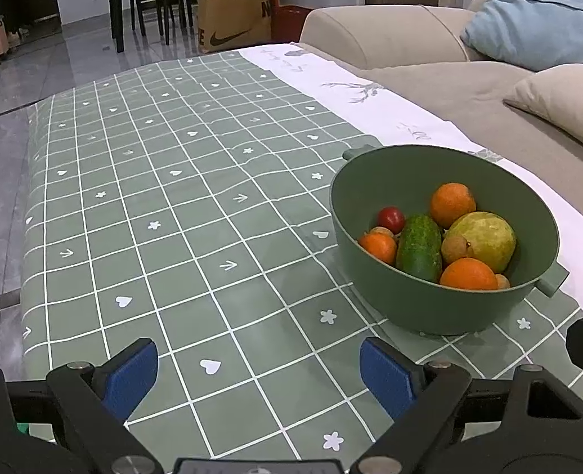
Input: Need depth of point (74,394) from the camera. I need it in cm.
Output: About 7.7 cm
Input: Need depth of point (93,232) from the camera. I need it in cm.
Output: About 41.7 cm
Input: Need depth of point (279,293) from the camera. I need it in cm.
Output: About 35.1 cm
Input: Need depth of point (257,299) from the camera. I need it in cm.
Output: About 34.7 cm
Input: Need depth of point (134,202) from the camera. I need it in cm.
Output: About 45.8 cm
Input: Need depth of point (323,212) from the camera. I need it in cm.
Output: About 44.1 cm
